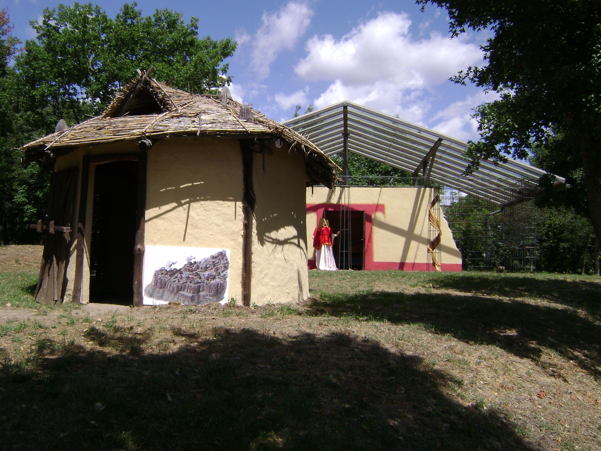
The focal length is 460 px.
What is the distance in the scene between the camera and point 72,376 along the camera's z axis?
14.5ft

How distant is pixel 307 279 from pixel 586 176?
545 cm

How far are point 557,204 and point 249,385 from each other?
12.4 metres

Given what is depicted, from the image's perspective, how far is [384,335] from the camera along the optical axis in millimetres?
6426

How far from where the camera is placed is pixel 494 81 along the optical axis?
8641 millimetres

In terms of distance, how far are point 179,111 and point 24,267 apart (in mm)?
9246

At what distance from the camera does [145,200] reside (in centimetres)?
763

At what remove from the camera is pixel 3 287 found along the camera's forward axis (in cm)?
950

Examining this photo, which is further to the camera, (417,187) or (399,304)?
(417,187)

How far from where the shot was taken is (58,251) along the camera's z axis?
827cm

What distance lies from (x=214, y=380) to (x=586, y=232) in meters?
18.9

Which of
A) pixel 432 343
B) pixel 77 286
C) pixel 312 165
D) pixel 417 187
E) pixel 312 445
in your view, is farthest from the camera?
pixel 417 187

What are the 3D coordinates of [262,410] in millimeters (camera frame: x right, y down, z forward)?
(-338, 1648, 4113)

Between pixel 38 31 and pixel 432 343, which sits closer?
pixel 432 343

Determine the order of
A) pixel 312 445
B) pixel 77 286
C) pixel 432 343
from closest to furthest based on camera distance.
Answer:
pixel 312 445
pixel 432 343
pixel 77 286

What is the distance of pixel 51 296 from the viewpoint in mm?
8016

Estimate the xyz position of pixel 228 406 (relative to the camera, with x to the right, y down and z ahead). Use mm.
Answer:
(-638, 1612, 4102)

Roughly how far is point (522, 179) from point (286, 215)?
1216 centimetres

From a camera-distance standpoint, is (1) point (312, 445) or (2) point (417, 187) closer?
(1) point (312, 445)

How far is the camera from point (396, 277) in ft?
43.3

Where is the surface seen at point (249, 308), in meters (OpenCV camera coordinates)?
(-0.85, 1.39, 7.70)

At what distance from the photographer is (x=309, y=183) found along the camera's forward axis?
1105cm

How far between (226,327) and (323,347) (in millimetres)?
1441
